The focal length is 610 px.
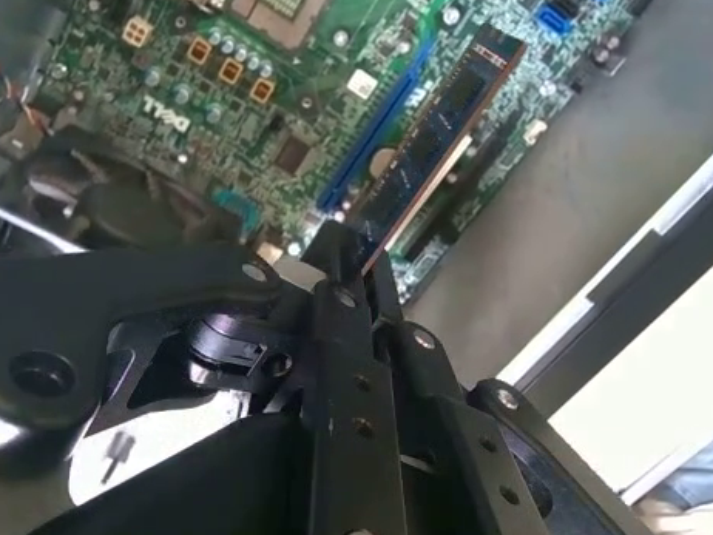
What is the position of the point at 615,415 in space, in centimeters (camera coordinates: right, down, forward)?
(19.8, 11.4, 47.3)

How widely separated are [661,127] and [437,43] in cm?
11.7

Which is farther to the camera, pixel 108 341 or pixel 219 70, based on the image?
pixel 219 70

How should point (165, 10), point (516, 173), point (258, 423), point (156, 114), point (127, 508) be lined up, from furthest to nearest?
point (516, 173) → point (156, 114) → point (165, 10) → point (258, 423) → point (127, 508)

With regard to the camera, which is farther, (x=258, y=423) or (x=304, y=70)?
(x=304, y=70)

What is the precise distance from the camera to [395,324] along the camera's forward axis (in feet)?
0.408

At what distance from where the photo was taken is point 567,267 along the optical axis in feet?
0.903

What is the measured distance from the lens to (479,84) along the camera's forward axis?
136mm

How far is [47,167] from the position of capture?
0.784 ft

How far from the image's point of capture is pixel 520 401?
4.59 inches

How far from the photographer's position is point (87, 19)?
30.3 centimetres

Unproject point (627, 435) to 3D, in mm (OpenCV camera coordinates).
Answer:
(213, 133, 486)

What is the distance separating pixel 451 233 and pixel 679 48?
0.486 ft

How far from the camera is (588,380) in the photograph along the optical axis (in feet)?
0.761

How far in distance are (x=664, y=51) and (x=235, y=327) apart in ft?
0.890

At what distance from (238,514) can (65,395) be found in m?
0.024

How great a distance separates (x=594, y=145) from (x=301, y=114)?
15.1 centimetres

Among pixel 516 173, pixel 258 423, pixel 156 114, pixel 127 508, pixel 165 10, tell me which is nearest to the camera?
pixel 127 508

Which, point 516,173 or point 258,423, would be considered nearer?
point 258,423

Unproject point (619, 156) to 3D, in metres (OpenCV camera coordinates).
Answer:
(0.119, -0.050, 0.282)

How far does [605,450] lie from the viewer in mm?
491

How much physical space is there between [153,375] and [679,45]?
0.924ft

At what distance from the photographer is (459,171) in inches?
13.74
